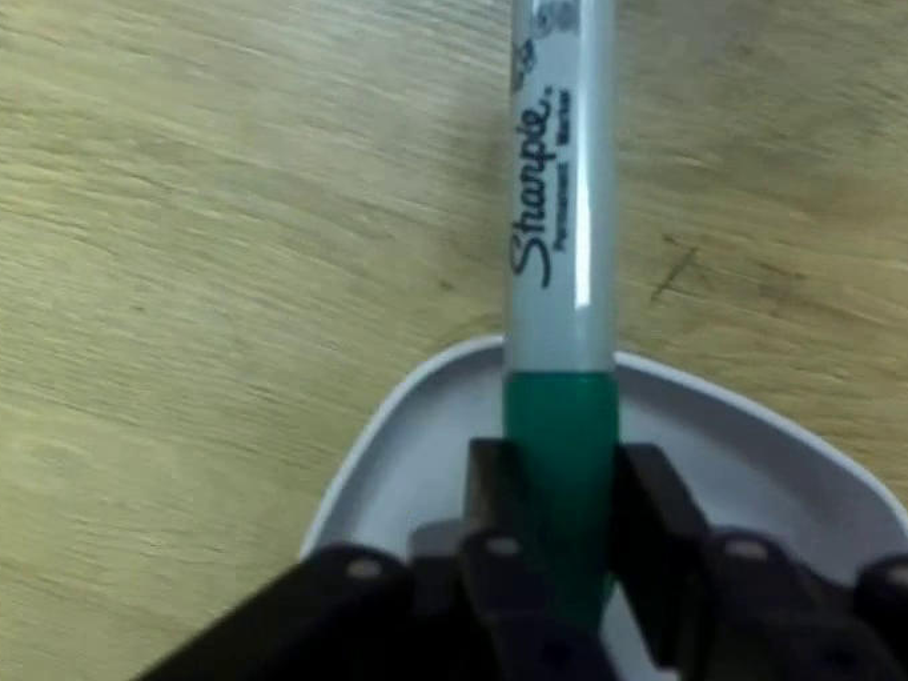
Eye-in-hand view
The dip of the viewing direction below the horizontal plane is 79°.
